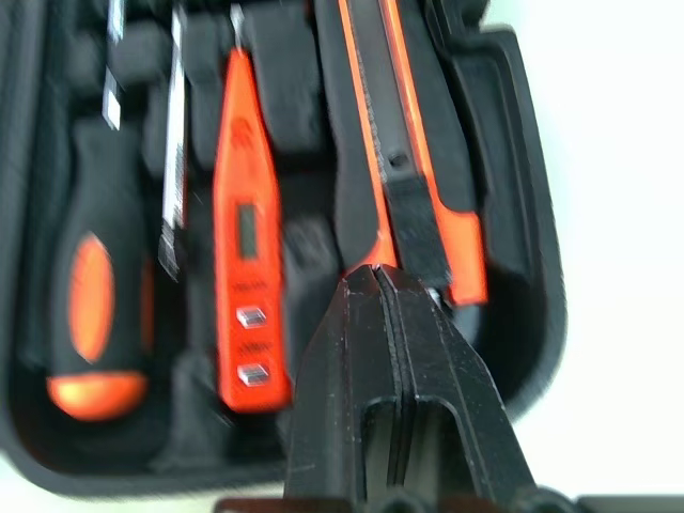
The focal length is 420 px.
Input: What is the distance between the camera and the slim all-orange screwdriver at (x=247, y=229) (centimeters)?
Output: Measured from the camera, the slim all-orange screwdriver at (x=247, y=229) is 11.2 centimeters away.
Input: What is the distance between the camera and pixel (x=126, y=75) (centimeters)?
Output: Measured from the camera, pixel (x=126, y=75) is 13.1 centimeters away.
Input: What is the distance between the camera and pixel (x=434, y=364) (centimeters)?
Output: Measured from the camera, pixel (x=434, y=364) is 6.3 centimeters away.
